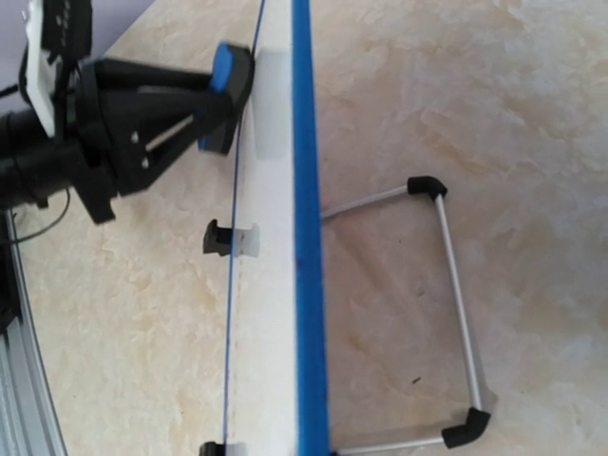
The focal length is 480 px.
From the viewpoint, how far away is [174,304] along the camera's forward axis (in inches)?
14.33

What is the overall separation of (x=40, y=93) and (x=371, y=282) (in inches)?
8.56

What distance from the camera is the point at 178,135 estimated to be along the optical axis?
0.298 meters

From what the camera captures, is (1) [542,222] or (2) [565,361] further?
(1) [542,222]

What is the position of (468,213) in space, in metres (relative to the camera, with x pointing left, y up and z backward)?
(-0.100, 0.009, -0.276)

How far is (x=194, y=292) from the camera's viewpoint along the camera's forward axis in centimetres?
35.9

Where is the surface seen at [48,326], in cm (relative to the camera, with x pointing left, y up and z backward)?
(24.5, -9.6, -43.8)

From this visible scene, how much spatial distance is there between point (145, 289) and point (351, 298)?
0.604ft

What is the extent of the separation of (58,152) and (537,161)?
0.882ft

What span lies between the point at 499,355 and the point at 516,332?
0.59 inches

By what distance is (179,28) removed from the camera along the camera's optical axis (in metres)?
0.542

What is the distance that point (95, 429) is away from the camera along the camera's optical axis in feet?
1.162

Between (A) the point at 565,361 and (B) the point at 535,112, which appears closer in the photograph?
(A) the point at 565,361

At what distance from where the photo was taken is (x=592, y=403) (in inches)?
8.04

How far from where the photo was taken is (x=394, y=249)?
11.47 inches

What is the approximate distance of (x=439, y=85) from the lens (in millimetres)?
323

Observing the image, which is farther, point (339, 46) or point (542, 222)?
point (339, 46)

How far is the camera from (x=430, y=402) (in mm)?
244

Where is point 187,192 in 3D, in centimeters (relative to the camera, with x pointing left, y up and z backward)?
(9.6, 3.1, -40.8)

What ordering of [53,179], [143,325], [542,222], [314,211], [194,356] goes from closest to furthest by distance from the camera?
[314,211] → [542,222] → [53,179] → [194,356] → [143,325]

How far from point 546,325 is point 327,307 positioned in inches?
5.10

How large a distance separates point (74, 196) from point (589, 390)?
504 millimetres

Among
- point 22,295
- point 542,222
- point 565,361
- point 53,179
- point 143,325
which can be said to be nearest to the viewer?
point 565,361
